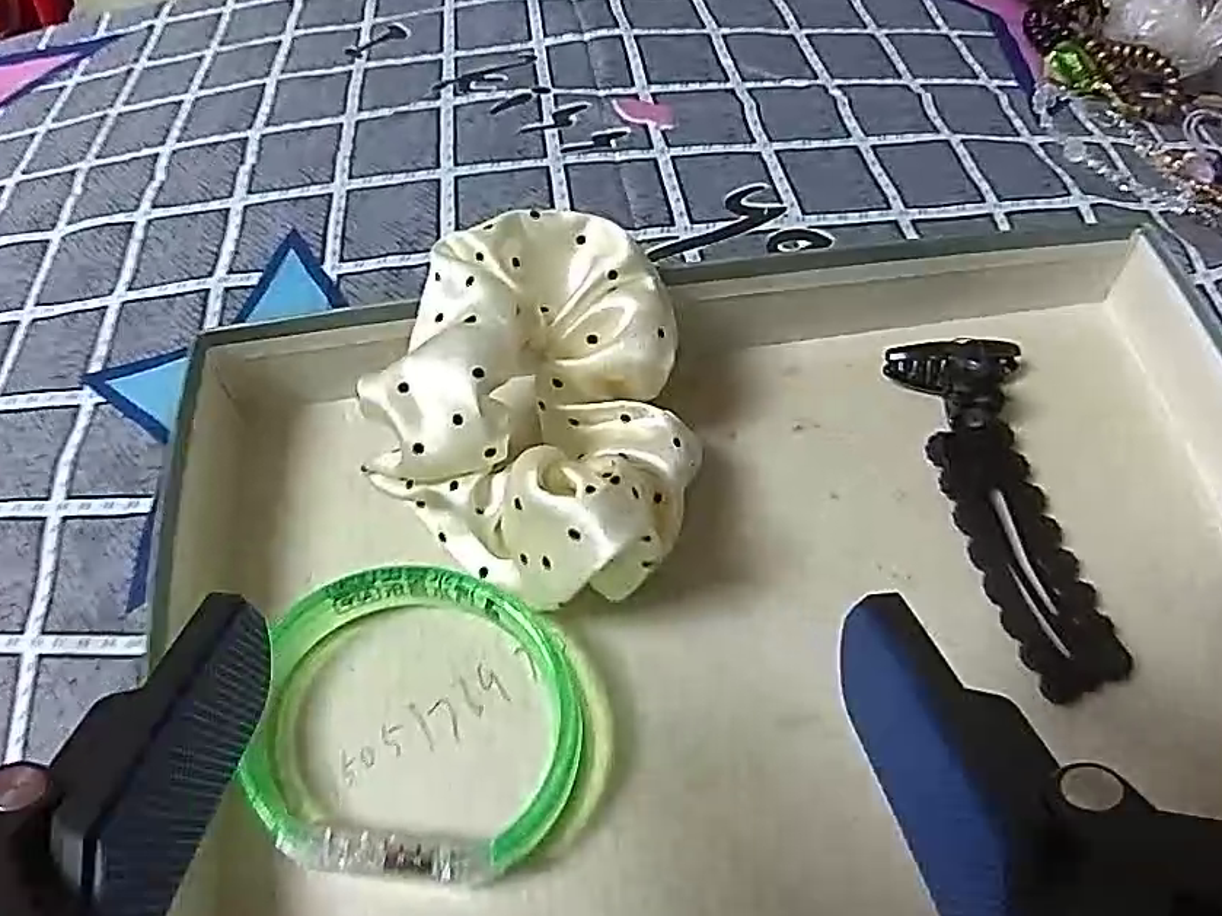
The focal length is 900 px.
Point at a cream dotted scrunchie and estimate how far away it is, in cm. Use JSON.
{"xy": [546, 478], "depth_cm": 18.1}
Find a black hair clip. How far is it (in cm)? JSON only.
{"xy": [1033, 577], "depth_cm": 19.5}
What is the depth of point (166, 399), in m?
0.256
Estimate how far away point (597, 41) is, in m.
0.369
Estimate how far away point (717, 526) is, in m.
0.218
